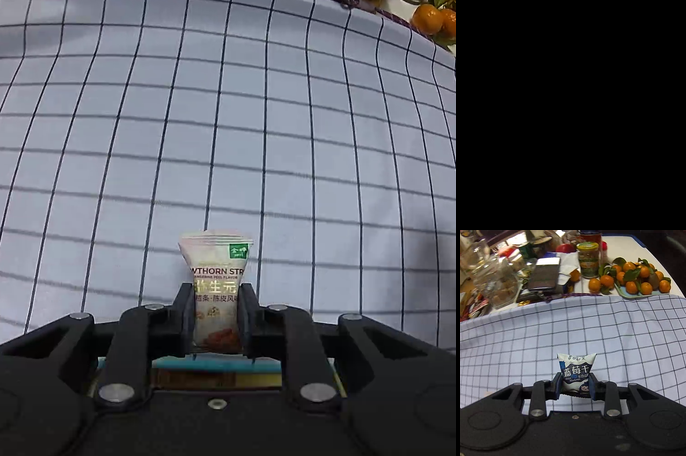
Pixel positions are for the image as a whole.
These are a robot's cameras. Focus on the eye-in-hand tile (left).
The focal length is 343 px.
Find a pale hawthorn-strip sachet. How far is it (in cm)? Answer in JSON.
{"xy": [216, 279], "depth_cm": 15.3}
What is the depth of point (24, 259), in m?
0.23
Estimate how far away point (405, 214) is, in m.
0.27
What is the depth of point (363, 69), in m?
0.31
